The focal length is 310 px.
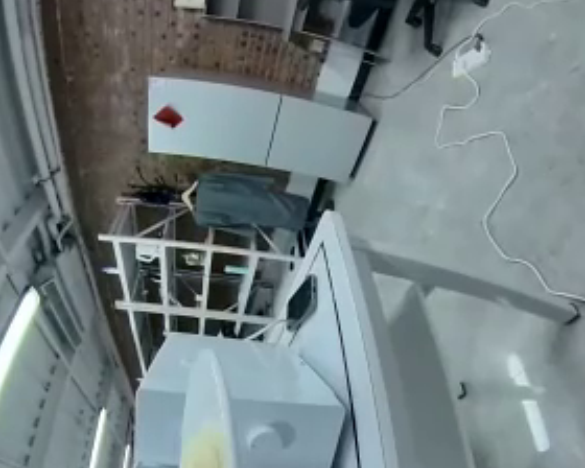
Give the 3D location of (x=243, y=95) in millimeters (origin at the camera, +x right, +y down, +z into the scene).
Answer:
(-286, -894, 2080)

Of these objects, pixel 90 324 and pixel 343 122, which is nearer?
pixel 343 122

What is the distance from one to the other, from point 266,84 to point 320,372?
2241 mm

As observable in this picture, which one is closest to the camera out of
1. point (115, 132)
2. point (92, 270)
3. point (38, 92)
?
point (38, 92)

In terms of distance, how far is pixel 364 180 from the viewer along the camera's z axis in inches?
93.04

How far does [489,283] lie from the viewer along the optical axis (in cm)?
64.9

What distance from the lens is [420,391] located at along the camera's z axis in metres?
0.49

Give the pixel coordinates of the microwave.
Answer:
[266,412]

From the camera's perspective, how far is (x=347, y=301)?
435 mm

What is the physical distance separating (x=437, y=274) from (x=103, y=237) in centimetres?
269.8

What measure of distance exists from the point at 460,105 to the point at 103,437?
5332 mm

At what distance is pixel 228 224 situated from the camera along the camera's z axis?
9.079 ft

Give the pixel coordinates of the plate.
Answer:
[212, 420]

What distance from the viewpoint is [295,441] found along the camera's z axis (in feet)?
0.99

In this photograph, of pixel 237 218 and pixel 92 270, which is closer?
pixel 237 218

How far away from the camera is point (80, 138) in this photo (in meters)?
2.65

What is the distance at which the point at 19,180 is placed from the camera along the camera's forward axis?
2.49m

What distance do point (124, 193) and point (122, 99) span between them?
0.93 meters

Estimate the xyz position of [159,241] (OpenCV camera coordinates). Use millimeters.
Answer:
(-1118, 18, 2617)
